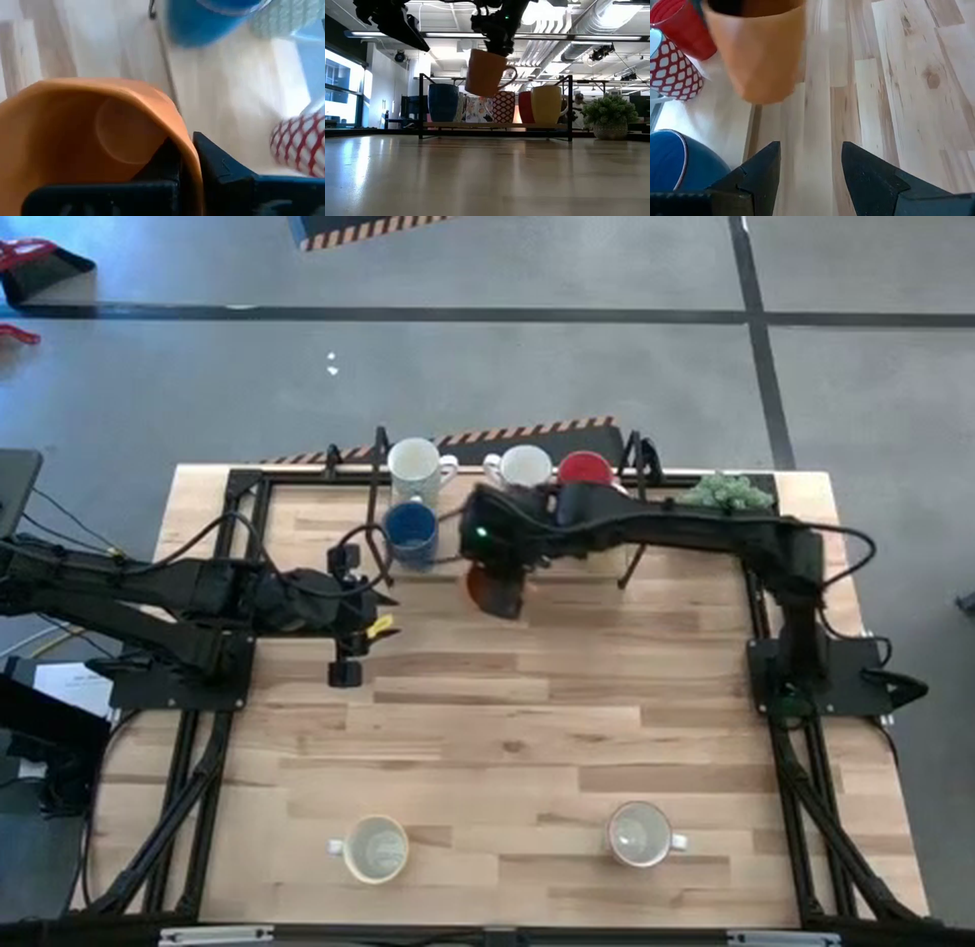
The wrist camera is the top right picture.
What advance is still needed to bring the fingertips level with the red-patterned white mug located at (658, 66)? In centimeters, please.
roughly 20.5 centimeters
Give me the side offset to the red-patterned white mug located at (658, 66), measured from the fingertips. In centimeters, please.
left 21.0 centimeters
